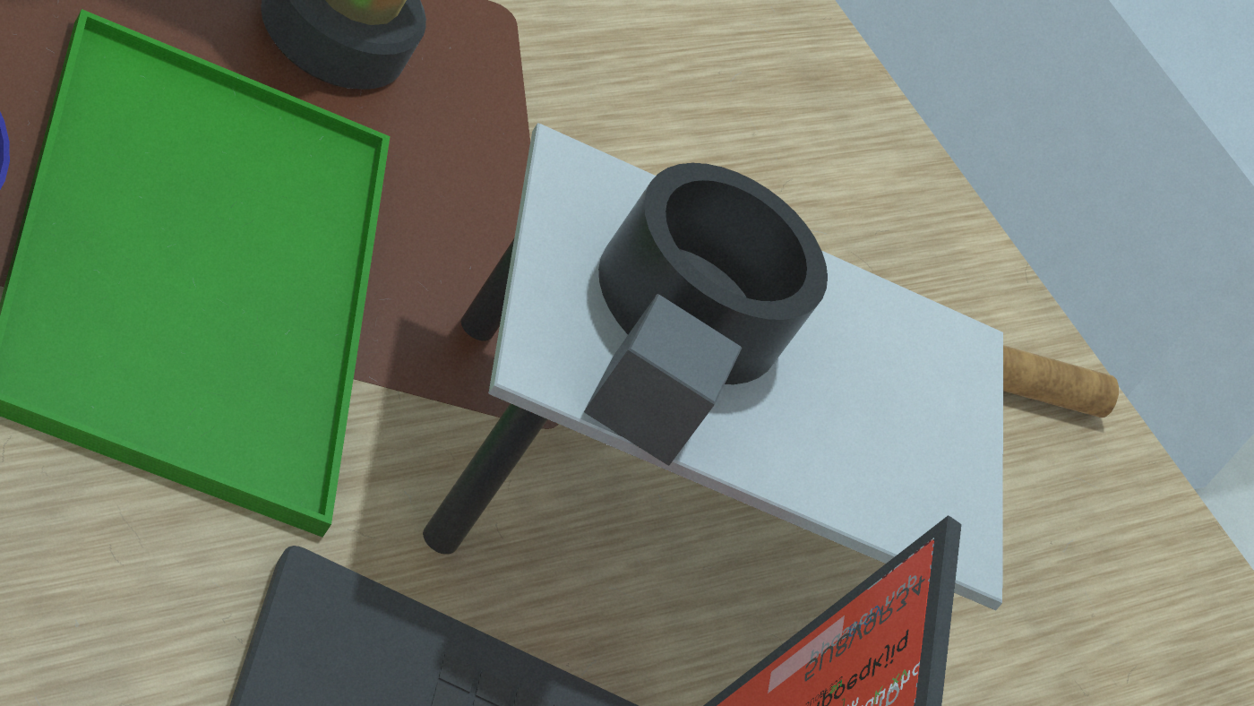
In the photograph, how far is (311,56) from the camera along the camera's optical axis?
5.996ft

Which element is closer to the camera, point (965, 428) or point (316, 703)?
point (316, 703)

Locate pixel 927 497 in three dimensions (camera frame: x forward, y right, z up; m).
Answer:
(1.649, 0.144, -0.069)

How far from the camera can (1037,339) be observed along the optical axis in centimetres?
199.2

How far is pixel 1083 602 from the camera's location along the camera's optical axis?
1.853 m

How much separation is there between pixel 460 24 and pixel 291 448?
374mm

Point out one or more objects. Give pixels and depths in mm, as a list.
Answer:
- tray [193,275]: 1691 mm

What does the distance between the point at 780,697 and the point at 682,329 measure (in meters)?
0.173

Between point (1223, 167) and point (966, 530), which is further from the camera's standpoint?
point (1223, 167)

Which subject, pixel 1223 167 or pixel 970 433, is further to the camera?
pixel 1223 167

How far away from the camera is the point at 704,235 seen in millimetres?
1680

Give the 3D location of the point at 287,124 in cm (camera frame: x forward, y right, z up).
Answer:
(179.9, -17.8, 12.0)

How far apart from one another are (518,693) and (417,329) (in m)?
0.235

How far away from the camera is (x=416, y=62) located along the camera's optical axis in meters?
1.890

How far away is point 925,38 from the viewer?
119.29 inches

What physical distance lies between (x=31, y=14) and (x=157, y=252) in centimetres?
16.4

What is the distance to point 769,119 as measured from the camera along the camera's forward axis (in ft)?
6.597

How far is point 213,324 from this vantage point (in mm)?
1674
